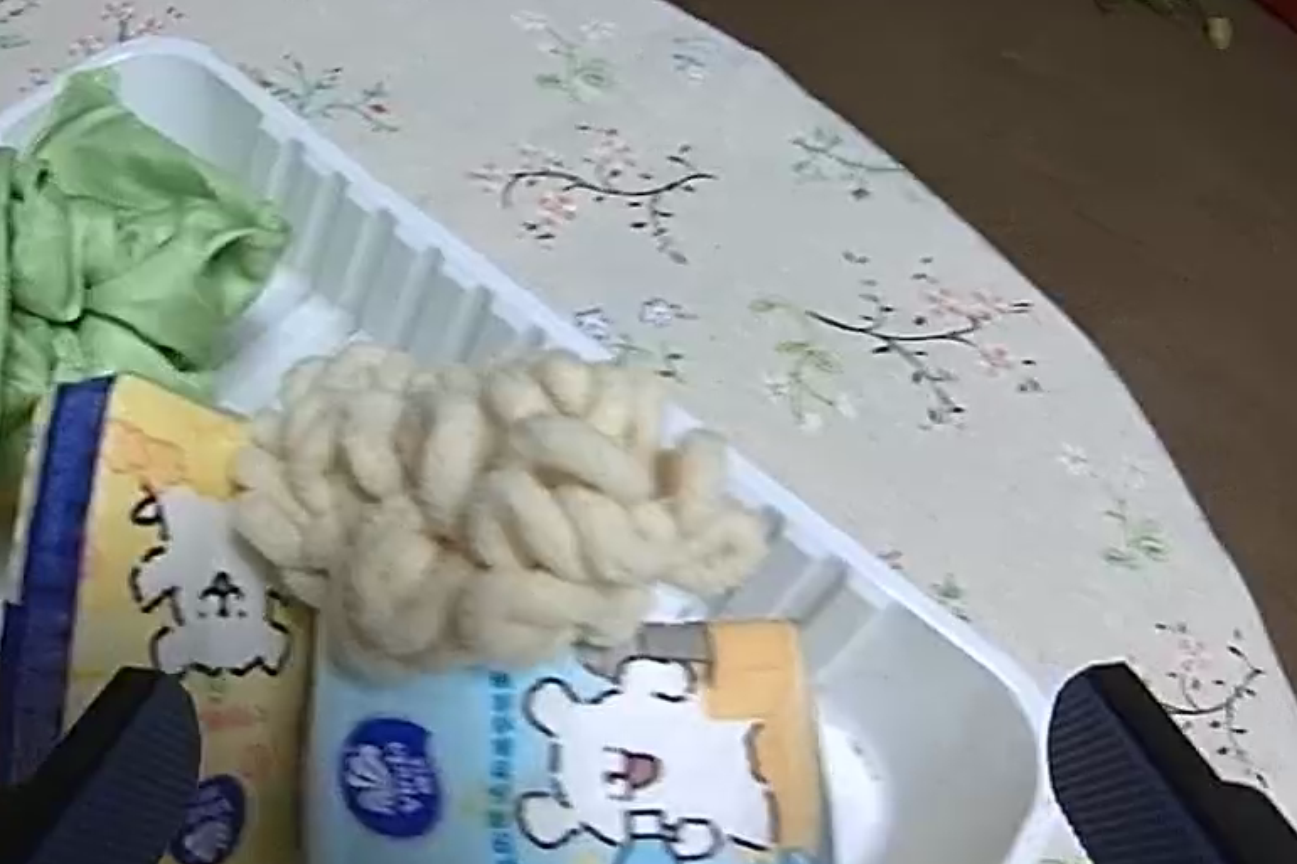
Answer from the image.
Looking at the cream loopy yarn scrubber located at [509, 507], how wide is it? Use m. 0.039
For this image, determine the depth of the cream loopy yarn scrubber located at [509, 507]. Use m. 0.117
